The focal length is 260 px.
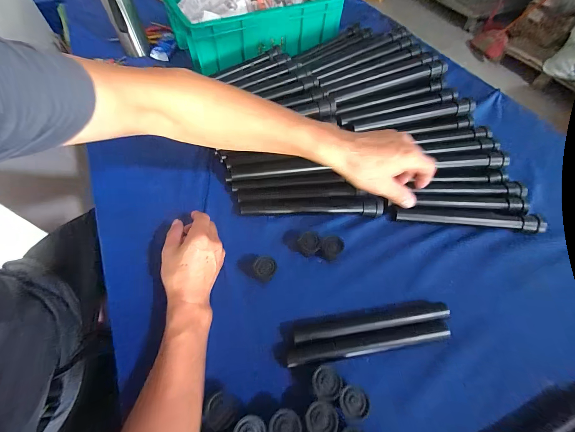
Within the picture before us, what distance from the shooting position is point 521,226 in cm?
43.4

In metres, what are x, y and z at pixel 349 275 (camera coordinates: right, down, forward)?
(0.099, 0.094, 0.405)

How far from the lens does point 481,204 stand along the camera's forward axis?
0.459 meters

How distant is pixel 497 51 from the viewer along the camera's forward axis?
1865 millimetres

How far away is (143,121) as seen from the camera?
0.287 meters

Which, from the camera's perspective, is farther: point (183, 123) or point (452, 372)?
point (452, 372)

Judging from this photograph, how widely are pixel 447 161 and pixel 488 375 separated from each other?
13.61 inches

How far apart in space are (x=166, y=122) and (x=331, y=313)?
332mm

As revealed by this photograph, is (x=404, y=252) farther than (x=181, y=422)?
Yes

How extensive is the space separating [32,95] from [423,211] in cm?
51.4

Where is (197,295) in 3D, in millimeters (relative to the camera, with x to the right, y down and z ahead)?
(-119, 105, 339)

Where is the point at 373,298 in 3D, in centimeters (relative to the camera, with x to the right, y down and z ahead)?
(13.0, 12.4, 38.7)

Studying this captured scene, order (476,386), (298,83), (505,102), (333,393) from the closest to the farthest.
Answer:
(333,393) → (476,386) → (298,83) → (505,102)

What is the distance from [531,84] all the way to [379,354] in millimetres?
2389

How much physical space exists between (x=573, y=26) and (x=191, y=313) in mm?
2842

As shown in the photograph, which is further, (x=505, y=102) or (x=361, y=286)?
(x=505, y=102)

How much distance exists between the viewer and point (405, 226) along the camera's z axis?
1.475ft

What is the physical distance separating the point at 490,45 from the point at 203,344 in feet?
8.850

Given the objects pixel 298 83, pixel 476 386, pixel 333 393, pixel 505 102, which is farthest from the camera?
pixel 505 102

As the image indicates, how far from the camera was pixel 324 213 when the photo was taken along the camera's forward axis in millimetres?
460

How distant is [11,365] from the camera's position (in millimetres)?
243

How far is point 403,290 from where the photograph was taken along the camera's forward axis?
1.304ft

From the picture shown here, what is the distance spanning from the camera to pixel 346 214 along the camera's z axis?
0.462 m
